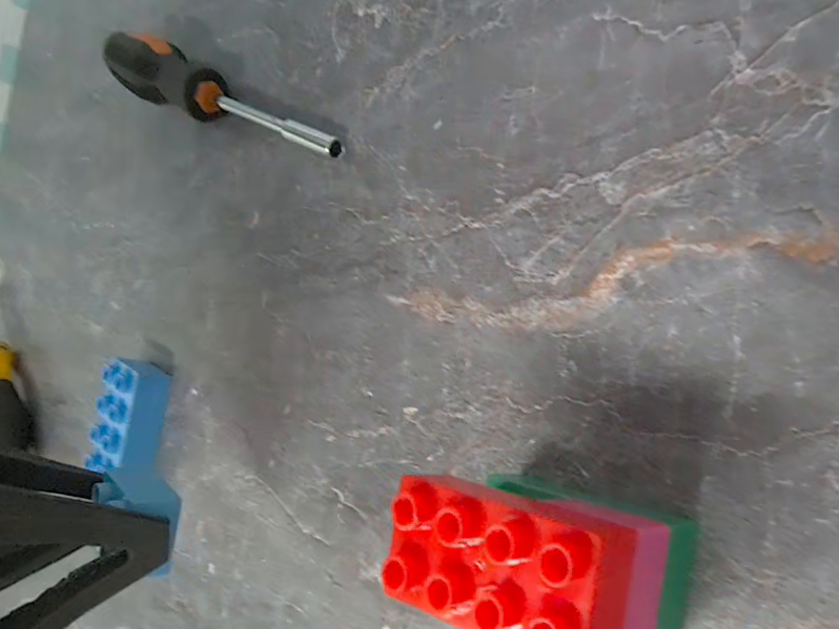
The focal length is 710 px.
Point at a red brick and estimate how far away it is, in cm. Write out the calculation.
Location: (503, 571)
Opposite edges: (388, 556), (661, 606)
Size in the image = √((661 − 388)² + (606 − 556)²) = 278 px
Actual size ≈ 7.3 cm
Depth = focal length × actual size ÷ size in the image = 710 × 7.3 ÷ 278 = 18.6 cm
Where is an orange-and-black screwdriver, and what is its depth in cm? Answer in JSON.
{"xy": [208, 93], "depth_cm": 36.0}
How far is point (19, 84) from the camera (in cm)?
57.6
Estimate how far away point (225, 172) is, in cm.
37.3
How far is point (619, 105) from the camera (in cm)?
22.9
